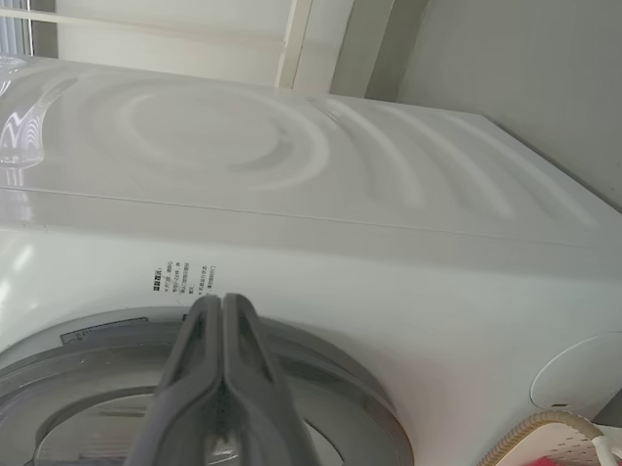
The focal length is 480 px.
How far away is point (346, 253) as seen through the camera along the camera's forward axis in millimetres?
396

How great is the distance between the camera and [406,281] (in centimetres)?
41.8

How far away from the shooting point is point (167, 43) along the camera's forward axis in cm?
128.7

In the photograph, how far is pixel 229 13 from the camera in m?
1.290

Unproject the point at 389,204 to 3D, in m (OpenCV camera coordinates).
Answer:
(0.068, -0.025, 0.467)

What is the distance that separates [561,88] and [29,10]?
1.210 metres

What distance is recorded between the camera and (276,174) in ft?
1.542

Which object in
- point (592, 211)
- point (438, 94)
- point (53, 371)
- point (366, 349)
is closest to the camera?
point (53, 371)

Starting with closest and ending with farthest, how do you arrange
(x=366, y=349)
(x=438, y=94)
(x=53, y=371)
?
(x=53, y=371)
(x=366, y=349)
(x=438, y=94)

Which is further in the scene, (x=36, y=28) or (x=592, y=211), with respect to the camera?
(x=36, y=28)

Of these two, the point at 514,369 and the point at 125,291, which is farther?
the point at 514,369

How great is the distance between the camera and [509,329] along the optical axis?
472 millimetres

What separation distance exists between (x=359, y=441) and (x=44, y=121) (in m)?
0.460

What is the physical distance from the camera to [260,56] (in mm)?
1351

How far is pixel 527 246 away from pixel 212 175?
0.935 feet

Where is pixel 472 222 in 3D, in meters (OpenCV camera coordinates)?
(0.140, -0.008, 0.469)

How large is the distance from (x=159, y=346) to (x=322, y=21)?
120.6 centimetres

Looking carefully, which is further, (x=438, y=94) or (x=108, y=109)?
(x=438, y=94)

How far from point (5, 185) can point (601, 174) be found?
0.667 m

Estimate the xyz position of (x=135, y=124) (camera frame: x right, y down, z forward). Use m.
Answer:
(-0.192, -0.120, 0.510)

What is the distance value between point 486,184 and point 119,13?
1.101m

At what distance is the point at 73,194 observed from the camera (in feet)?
1.205

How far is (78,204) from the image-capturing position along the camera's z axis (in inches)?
14.13
